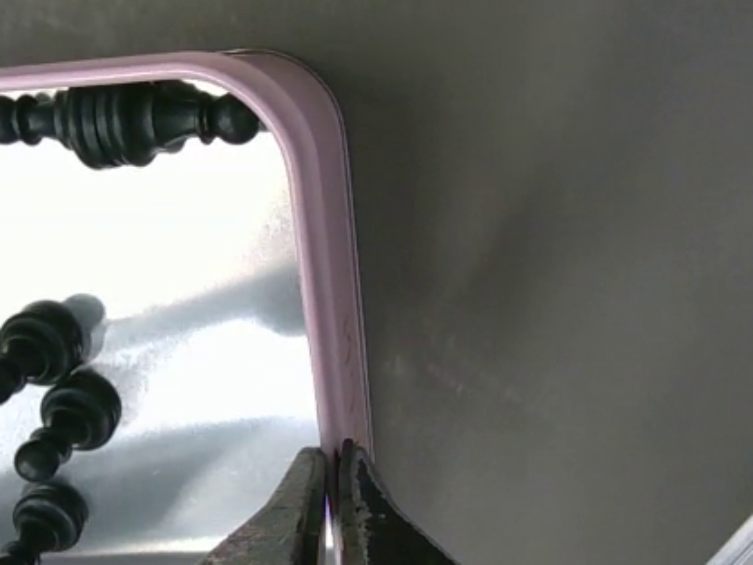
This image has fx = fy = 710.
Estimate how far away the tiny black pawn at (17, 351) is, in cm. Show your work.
Physical span ≈ 1.8 cm
Opposite edges: (2, 327), (40, 385)
Apparent span = √((40 - 2)² + (385 - 327)²) = 69 px
Distance from the camera = focal length · physical span / apparent span = 710 · 1.8 / 69 = 18.5 cm
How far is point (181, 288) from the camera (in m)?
0.182
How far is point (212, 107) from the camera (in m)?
0.144
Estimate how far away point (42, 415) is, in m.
0.192
